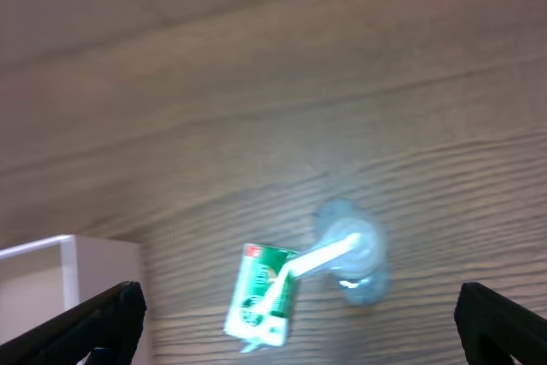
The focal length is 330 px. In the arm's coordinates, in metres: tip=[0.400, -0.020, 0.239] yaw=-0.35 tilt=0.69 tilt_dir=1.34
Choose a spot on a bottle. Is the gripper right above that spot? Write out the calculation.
Bottle: at (361, 256)
Where the gripper would land: (318, 278)
Offset right in the image ≈ 0.028 m
Offset up in the image ≈ 0.017 m
Image right, in the arm's axes = (cos(yaw), sin(yaw)) = (cos(-0.35), sin(-0.35)) = (0.939, -0.343)
Image up, in the arm's axes = (-sin(yaw), cos(yaw)) = (0.343, 0.939)
Move = offset right × image right + offset up × image up = 0.028 × (0.939, -0.343) + 0.017 × (0.343, 0.939) = (0.032, 0.006) m
Goal = tip + move = (0.400, -0.020) + (0.032, 0.006) = (0.432, -0.014) m
Length of the move = √(0.032² + 0.006²) = 0.033 m
Lined up (within 0.02 m)? 0.033 ≥ 0.02, so no
